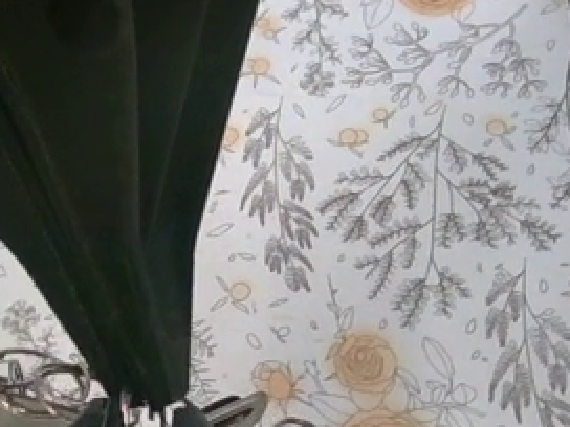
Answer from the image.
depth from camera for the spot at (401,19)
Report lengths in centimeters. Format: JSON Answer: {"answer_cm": 46.5}
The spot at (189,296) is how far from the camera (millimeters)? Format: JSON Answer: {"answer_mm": 148}
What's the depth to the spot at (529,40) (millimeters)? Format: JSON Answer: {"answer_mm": 452}
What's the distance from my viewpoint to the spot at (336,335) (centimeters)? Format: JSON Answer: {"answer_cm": 36.6}
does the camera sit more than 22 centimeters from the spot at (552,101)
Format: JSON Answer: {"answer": true}
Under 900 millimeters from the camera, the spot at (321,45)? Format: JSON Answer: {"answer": true}
